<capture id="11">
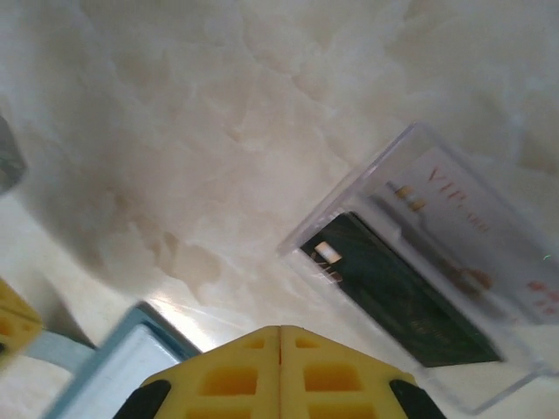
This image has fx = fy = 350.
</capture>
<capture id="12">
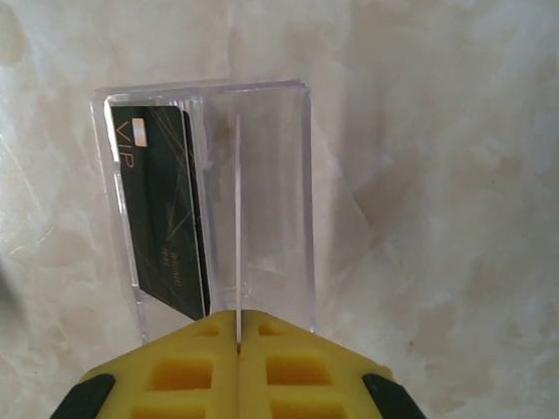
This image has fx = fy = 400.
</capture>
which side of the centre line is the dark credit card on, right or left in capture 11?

right

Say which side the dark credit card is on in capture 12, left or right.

left

